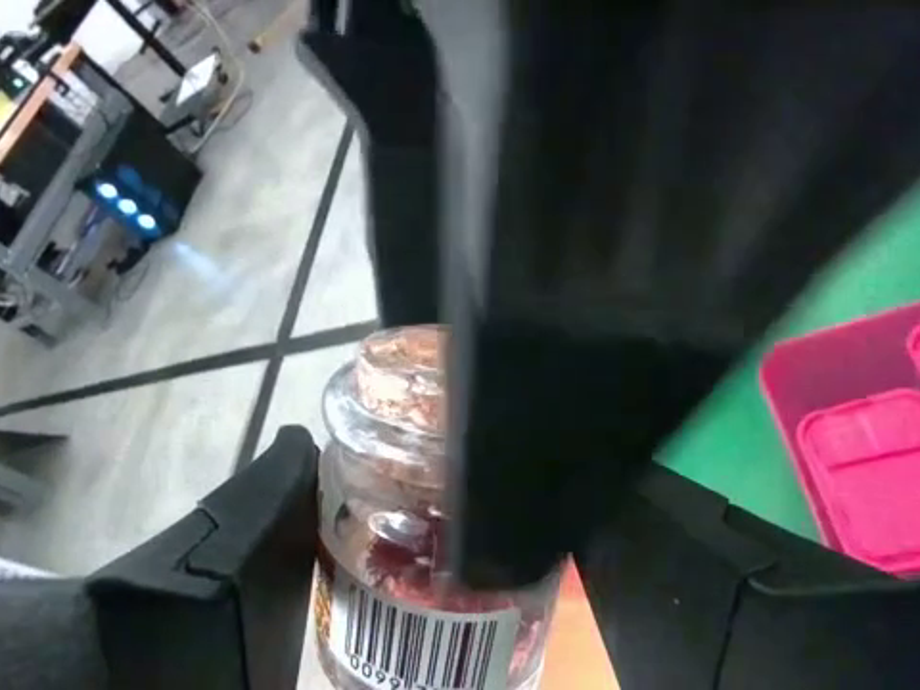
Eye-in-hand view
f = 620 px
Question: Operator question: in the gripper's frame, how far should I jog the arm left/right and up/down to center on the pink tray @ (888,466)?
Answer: Right: 7.2 inches, down: 2.5 inches.

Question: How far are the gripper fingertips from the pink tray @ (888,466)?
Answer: 8.7 inches.

